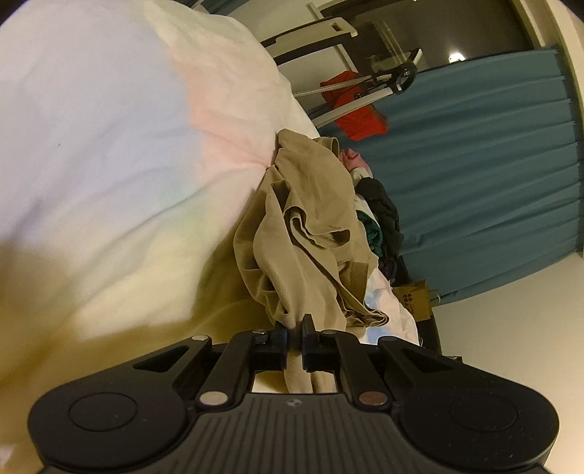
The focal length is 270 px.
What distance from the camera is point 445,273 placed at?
190.3 cm

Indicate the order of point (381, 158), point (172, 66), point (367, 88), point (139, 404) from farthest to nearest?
point (381, 158) > point (367, 88) > point (172, 66) > point (139, 404)

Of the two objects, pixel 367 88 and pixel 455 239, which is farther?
pixel 455 239

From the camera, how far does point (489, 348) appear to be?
162.3cm

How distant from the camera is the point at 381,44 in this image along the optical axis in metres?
1.35

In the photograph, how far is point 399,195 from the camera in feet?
5.35

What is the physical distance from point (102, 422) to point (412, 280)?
2.23 metres

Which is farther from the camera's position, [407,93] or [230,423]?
[407,93]

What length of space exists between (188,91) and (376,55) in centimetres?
178.9

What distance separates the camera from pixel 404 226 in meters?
1.75

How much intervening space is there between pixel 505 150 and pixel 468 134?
1.042ft

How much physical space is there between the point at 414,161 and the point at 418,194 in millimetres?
223

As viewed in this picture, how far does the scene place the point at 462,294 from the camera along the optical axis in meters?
1.96

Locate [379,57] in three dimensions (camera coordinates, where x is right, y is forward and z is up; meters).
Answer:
(0.559, 1.402, 1.339)

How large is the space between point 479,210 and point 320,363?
1.94 meters

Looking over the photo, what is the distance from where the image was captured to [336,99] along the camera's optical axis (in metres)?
1.15

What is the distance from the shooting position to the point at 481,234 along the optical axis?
1645mm

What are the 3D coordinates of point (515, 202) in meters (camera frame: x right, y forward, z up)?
(1.562, 1.445, 0.381)

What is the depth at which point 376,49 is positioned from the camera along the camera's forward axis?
137.7 cm

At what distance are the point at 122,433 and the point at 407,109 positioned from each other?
171.9cm

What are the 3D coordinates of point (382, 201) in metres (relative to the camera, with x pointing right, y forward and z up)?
(0.454, 1.374, 0.291)

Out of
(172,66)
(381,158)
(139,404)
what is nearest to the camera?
(139,404)
